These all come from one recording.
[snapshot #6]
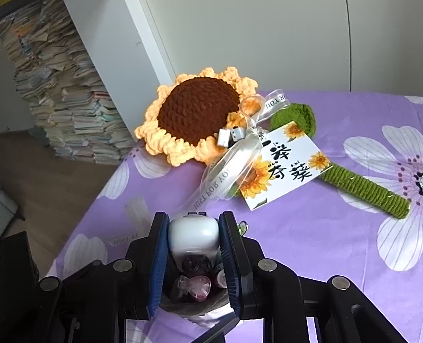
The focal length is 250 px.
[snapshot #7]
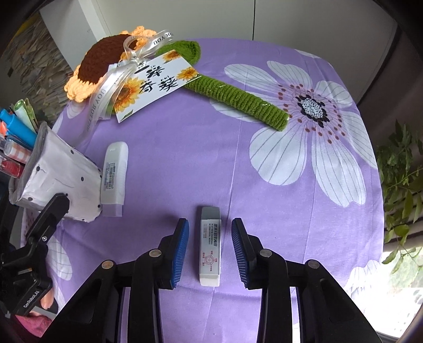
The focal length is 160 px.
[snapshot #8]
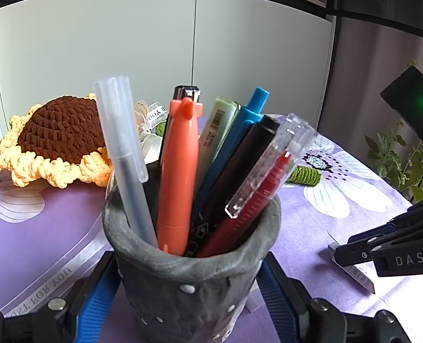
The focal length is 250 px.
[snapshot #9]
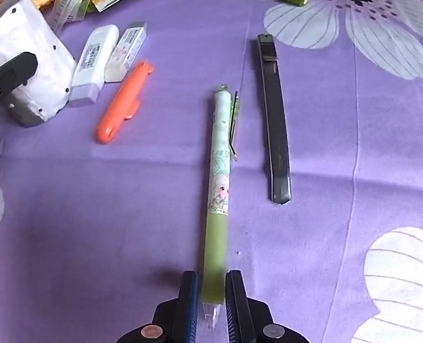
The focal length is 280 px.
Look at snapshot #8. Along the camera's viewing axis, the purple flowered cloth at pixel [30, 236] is 7.0 inches out.
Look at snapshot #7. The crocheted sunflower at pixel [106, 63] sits 6.7 inches from the camera.
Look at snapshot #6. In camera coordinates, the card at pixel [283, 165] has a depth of 11.0 inches.
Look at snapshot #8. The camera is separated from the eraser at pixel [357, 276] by 6.8 inches.
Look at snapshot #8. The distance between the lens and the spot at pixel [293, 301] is 3.0 inches.
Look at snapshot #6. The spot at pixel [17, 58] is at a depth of 35.6 inches.
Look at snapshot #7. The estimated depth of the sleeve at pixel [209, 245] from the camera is 4.6 inches.
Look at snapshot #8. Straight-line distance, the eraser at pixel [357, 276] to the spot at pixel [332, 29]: 34.5 inches.
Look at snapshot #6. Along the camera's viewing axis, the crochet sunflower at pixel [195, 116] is 13.1 inches out.
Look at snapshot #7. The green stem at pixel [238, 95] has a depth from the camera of 6.0 inches.
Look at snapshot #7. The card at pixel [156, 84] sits 6.4 inches from the camera.
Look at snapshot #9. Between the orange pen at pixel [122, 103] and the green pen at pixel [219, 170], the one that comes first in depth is the green pen.
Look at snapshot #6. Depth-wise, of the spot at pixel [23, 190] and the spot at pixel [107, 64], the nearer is the spot at pixel [107, 64].
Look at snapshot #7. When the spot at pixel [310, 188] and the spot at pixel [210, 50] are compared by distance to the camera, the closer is the spot at pixel [310, 188].
